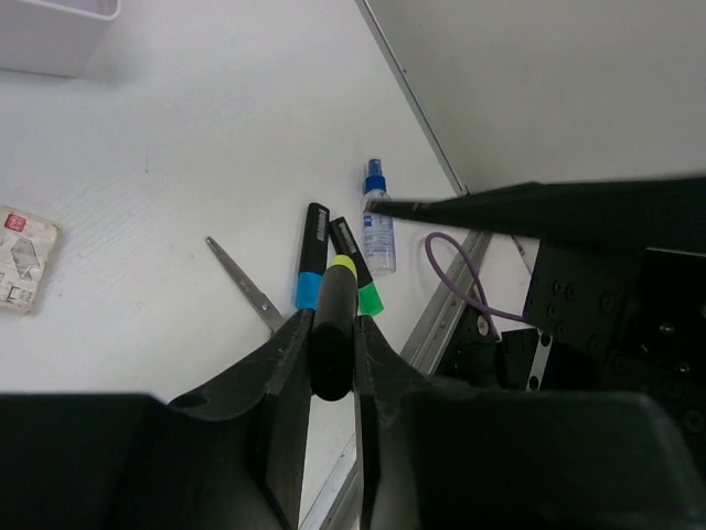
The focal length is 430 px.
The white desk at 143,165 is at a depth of 30.7cm.
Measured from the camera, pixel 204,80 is 35.7cm away.
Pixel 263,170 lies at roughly 38.4cm from the camera.
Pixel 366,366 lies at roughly 9.5cm from the camera.
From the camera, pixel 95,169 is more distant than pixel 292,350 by 17.7cm.
